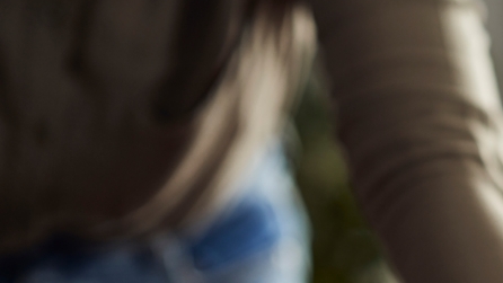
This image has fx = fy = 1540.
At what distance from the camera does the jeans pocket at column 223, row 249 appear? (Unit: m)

1.23 m

